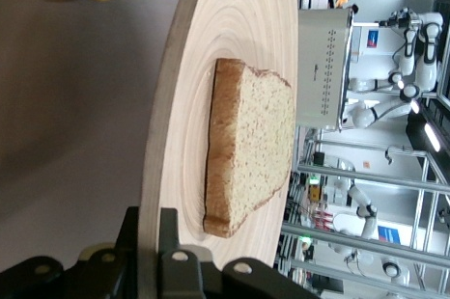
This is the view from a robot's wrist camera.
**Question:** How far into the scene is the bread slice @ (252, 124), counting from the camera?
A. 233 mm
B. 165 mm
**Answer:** A. 233 mm

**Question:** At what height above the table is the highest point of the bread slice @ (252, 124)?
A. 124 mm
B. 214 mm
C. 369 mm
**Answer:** A. 124 mm

